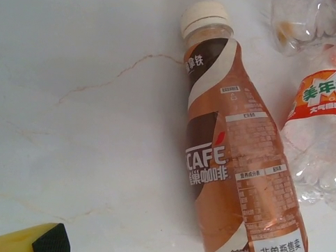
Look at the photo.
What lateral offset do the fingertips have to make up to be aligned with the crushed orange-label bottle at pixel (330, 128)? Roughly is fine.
Lining my fingers up with the crushed orange-label bottle at pixel (330, 128) takes a sideways move of 8 centimetres to the right.

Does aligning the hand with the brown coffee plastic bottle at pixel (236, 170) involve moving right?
yep

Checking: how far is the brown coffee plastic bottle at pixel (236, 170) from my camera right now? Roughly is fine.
The brown coffee plastic bottle at pixel (236, 170) has a depth from the camera of 14 centimetres.

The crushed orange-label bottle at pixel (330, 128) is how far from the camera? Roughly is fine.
The scene depth at the crushed orange-label bottle at pixel (330, 128) is 17 centimetres.

